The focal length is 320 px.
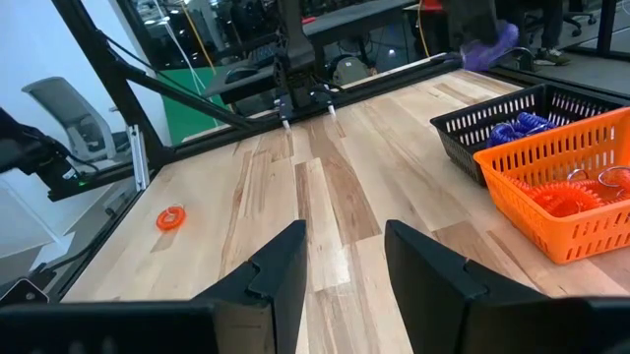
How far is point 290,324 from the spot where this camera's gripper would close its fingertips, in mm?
41

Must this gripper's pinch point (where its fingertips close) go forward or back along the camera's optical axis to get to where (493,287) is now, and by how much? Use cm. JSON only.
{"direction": "back", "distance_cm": 4.8}

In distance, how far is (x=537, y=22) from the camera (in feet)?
9.181

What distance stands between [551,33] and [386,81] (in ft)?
9.645

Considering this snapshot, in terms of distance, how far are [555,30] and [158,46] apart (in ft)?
12.638

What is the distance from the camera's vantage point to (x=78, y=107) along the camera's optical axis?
2.399m

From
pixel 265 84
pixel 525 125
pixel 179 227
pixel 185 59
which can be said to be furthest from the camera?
pixel 185 59

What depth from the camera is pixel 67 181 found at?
0.744 meters

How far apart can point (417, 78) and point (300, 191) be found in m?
0.438

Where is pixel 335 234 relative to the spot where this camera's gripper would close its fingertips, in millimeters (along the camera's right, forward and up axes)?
(6, 245, -43)

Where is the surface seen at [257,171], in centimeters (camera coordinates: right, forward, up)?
(-11.0, 56.0, 1.2)

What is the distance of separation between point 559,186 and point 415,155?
0.629 ft

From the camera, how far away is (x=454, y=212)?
0.325 metres

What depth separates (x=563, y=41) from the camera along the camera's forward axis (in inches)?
118.63

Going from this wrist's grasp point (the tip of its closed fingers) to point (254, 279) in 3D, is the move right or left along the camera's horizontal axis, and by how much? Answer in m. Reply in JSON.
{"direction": "left", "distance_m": 0.024}

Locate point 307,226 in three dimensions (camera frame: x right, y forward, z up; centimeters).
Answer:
(-1.5, 37.9, -5.7)

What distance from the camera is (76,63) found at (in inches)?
112.43

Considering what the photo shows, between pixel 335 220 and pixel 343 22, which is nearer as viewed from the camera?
pixel 335 220

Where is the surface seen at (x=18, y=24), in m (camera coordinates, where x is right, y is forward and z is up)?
(-2.342, 2.464, 1.198)

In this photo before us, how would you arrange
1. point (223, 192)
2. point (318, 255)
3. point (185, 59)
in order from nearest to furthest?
1. point (318, 255)
2. point (223, 192)
3. point (185, 59)

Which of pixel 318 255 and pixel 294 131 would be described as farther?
pixel 294 131

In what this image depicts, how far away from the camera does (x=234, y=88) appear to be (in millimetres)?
1081

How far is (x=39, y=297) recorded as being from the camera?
368 millimetres

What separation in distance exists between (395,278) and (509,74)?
0.617 metres

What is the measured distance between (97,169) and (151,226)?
442mm

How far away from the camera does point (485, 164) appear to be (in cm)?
28.6

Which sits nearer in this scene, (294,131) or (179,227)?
(179,227)
